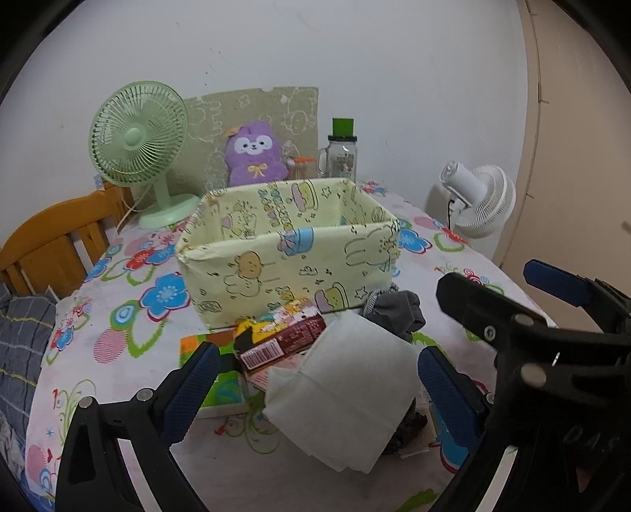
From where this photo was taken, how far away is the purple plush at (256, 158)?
0.494m
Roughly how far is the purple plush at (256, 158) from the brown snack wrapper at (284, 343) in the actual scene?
0.466m
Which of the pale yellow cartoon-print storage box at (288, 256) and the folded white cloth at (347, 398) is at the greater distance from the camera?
The pale yellow cartoon-print storage box
